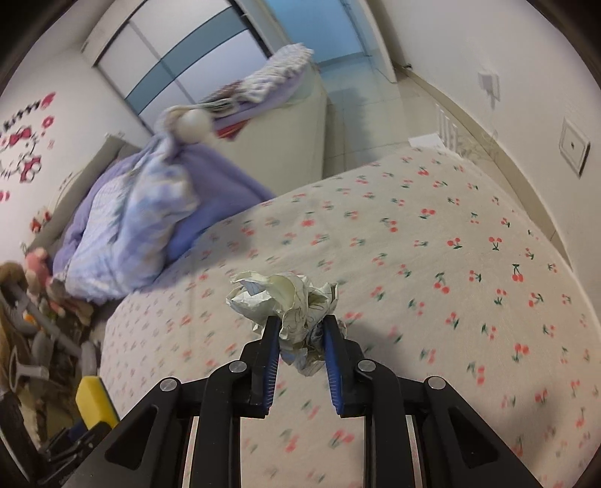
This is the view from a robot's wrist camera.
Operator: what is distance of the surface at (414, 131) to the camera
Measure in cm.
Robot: ~80.5cm
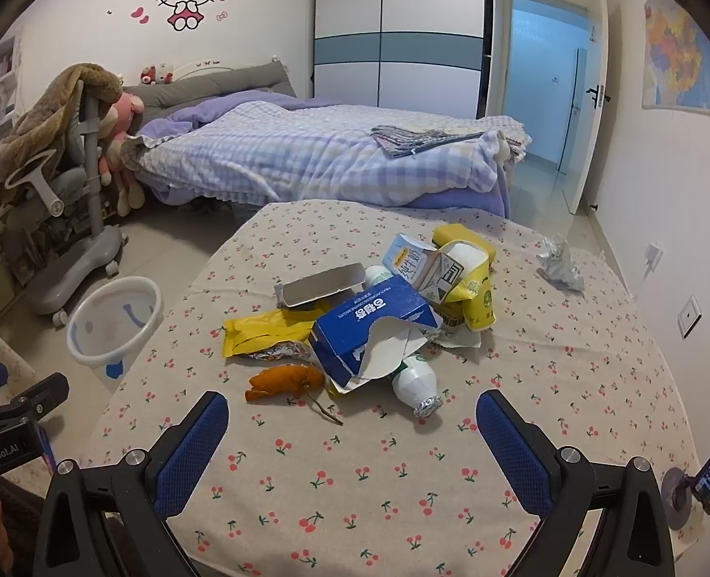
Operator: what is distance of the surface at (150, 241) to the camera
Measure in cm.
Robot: ~113.6cm
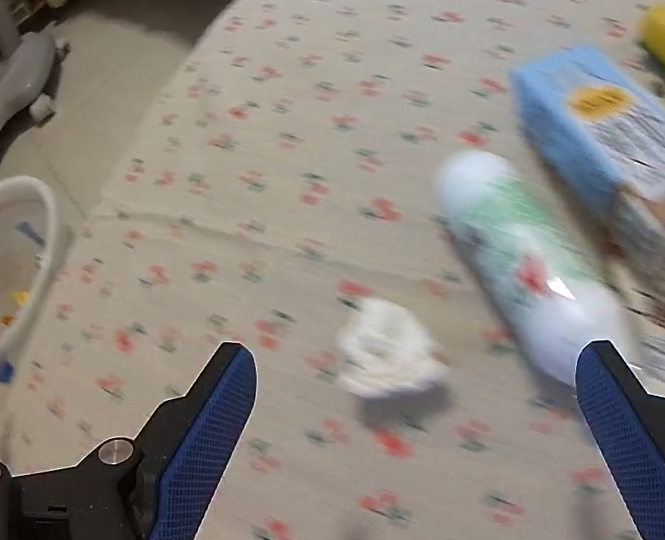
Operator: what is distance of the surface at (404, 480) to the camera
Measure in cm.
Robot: ~18.2cm
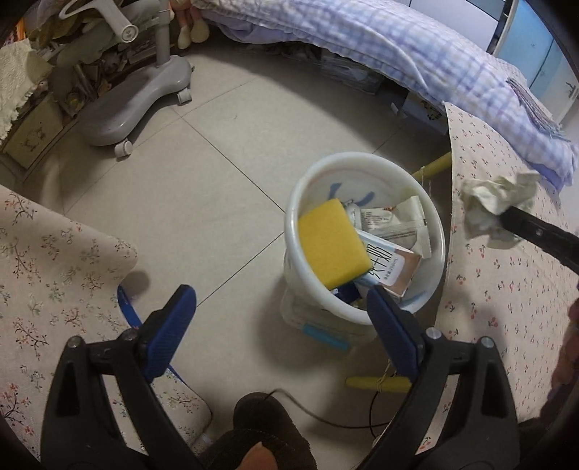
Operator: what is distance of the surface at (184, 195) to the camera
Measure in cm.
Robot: ~56.1cm
